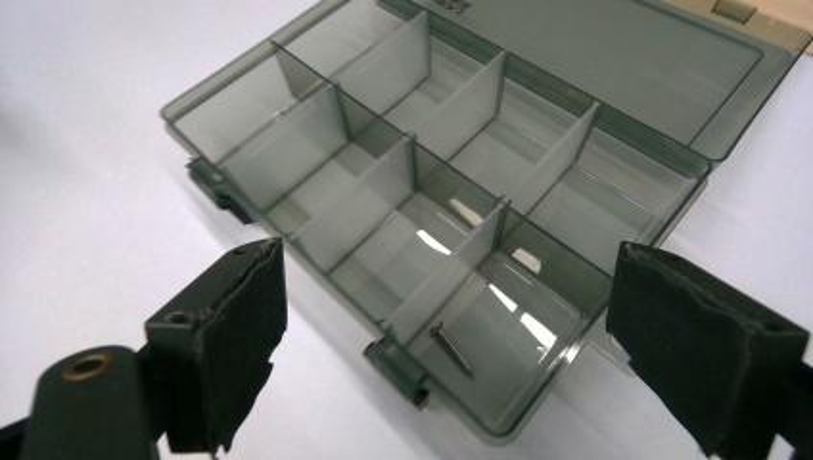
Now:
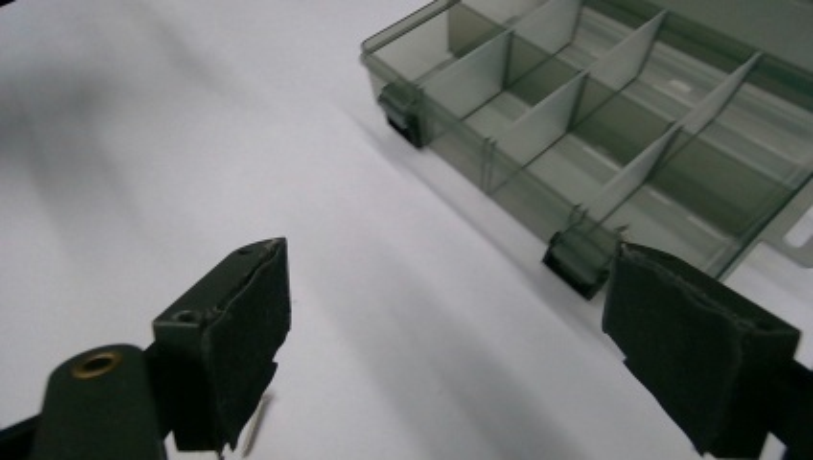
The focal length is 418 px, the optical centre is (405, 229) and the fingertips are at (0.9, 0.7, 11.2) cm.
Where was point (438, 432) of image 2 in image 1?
out of view
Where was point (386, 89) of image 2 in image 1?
[190, 166]
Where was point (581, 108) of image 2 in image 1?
[420, 168]
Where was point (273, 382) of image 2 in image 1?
out of view
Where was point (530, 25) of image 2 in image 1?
[359, 75]
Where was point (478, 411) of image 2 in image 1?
out of view
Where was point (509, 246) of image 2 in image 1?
[342, 340]
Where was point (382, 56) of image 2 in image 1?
[185, 126]
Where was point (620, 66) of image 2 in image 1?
[466, 112]
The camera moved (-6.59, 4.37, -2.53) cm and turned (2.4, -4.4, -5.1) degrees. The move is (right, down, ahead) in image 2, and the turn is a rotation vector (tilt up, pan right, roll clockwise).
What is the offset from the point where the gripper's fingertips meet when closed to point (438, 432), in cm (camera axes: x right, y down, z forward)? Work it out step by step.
Match in image 1: out of view, so can't triangulate
Depth ≈ 16.2 cm
Right of the camera = (x - centre x) * depth / focal length = (438 - 405) * 16.2 / 418 = 1.3 cm
Down from the camera = (y - centre y) * depth / focal length = (432 - 229) * 16.2 / 418 = 7.9 cm
From the fingertips = (right, down, depth) - fingertips = (1.3, 7.9, 16.2) - (0.9, 0.7, 11.2) = (0.4, 7.2, 5.0) cm
Would the fingertips close on that exact spot? no
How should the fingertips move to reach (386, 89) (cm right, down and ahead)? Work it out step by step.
Match in image 1: (190, 166)
Lens distortion: small
Corrected for the turn = (190, 166) rotated by (-2.4, 4.4, 5.1) degrees = (236, 169)
Disparity in x = 236 - 386 = -150 px
Pixels from centre = 236 - 405 = -169 px
Depth = (focal length * move right - pixels from centre * move ahead) / disparity = (418 * (-6.59) - (-169) * (-2.53)) / (-150) = (-2754.62 - 427.57) / (-150) = -3182.19 / (-150) = 21.2 cm
Right of the camera = (x - centre x) * depth / focal length = (386 - 405) * 21.2 / 418 = -1.0 cm
Down from the camera = (y - centre y) * depth / focal length = (89 - 229) * 21.2 / 418 = -7.1 cm
From the fingertips = (right, down, depth) - fingertips = (-1.0, -7.1, 21.2) - (0.9, 0.7, 11.2) = (-1.9, -7.8, 10.0) cm
Would the fingertips close on that exact spot? no
